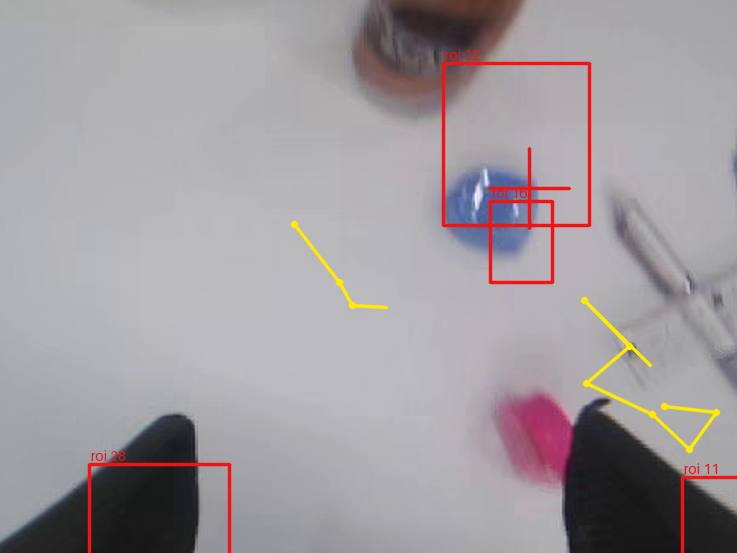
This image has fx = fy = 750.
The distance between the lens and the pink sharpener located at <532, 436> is 0.291 m.
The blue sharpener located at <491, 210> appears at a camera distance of 0.325 m.
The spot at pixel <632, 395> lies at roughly 0.337 m from the camera.
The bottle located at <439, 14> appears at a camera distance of 0.264 m.
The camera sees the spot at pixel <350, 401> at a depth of 0.315 m.
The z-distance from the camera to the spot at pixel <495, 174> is 0.329 m.
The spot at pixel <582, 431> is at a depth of 0.112 m.
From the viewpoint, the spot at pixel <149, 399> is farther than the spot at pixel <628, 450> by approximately 0.198 m.
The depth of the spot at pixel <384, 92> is 0.327 m.
